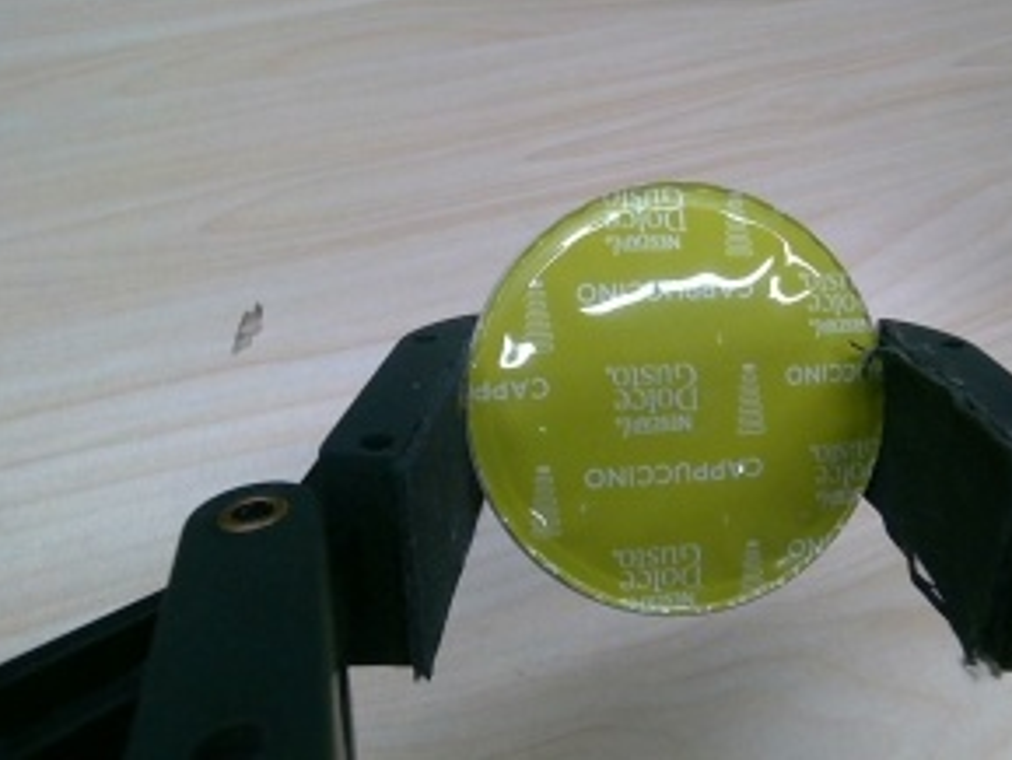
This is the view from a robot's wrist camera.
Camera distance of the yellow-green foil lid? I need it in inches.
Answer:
about 3.2 inches
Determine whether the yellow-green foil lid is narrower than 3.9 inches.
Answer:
yes
